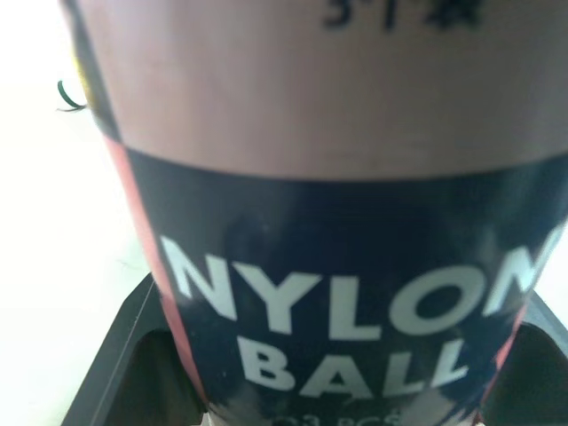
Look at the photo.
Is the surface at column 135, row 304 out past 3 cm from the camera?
yes

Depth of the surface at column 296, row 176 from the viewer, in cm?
3.8

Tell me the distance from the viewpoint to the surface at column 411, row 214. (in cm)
3.9

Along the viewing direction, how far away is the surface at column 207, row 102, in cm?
3.6

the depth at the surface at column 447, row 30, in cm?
3.0

